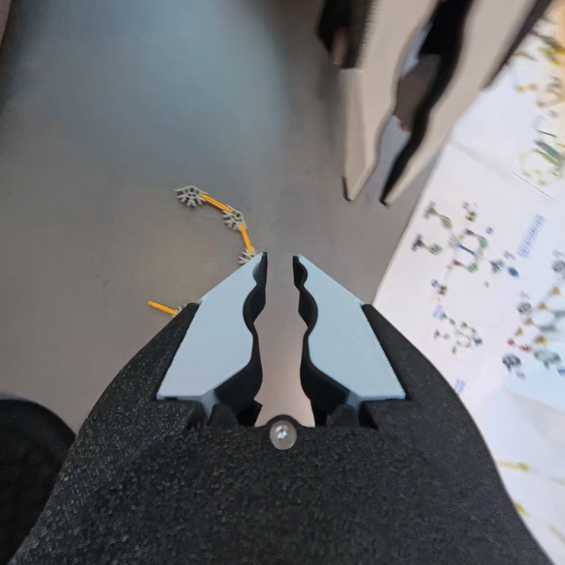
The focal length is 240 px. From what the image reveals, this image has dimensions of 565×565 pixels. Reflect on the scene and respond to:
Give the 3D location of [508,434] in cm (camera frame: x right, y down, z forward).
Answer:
(22.8, 15.3, 23.8)

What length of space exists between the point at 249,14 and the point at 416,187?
0.183 meters

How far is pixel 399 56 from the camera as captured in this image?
104 mm

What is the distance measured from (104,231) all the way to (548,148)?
40.0cm

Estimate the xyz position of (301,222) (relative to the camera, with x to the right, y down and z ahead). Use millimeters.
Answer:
(16, -50, 199)

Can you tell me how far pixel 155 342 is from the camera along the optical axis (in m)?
0.079

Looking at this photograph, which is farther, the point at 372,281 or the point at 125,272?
the point at 372,281

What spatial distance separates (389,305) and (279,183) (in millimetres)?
148

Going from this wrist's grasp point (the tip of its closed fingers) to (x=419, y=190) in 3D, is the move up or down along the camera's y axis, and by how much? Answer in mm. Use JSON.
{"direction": "up", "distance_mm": 68}

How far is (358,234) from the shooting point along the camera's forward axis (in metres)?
0.209

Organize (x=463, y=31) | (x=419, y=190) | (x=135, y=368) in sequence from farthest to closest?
(x=419, y=190)
(x=463, y=31)
(x=135, y=368)

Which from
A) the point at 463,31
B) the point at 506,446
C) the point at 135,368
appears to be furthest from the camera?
the point at 506,446

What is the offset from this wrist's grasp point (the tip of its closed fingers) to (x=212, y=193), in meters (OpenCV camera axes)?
(-0.055, -0.054, 0.031)

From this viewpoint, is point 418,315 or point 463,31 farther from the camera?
point 418,315

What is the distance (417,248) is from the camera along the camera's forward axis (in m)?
0.221

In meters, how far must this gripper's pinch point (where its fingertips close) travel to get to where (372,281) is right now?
0.106

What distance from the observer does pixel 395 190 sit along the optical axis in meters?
0.147

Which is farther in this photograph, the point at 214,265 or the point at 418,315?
the point at 418,315

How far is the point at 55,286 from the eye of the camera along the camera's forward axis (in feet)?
0.568

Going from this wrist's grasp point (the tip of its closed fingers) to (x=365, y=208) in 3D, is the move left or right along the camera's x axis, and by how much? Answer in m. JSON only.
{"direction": "right", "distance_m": 0.072}

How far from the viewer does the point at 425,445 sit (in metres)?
0.054

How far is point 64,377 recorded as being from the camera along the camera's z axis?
0.182 metres

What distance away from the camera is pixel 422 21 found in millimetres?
97

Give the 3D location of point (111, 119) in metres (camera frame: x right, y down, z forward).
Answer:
(-0.119, -0.113, 0.165)

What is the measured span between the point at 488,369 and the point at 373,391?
279mm

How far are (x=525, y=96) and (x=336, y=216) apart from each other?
20.8cm

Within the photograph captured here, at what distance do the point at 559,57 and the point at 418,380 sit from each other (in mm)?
347
